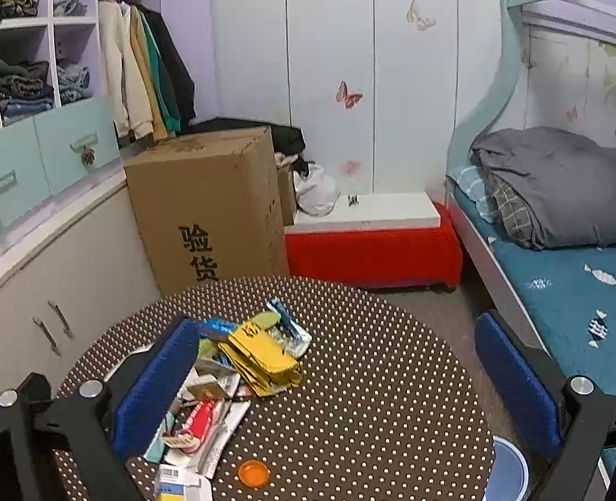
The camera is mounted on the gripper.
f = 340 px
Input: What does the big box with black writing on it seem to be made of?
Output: Brown cardboard
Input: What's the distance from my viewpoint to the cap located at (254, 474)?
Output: 29.8 cm
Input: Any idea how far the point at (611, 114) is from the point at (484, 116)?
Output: 88.5 cm
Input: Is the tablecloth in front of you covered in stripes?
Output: No, the tablecloth has a pattern of pale dots on a dark brown background.
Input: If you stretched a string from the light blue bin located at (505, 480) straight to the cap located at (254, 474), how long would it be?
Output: 74.2 cm
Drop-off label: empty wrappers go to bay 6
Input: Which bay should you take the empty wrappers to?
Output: The empty wrappers should go to bay 6.
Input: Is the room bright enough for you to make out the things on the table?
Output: Yes, the room is evenly lit and the things on the table can be made out.
